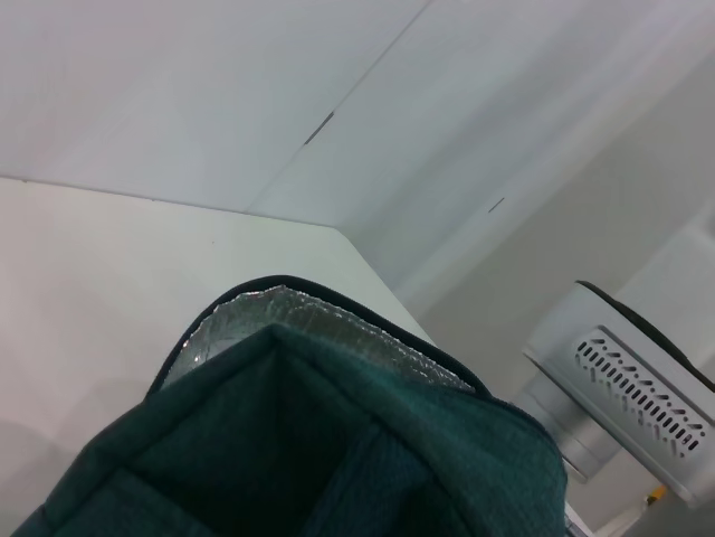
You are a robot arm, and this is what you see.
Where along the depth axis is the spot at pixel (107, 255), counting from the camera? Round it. 51 centimetres
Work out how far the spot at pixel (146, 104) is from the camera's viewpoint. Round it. 51 centimetres
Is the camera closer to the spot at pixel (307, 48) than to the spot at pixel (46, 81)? No
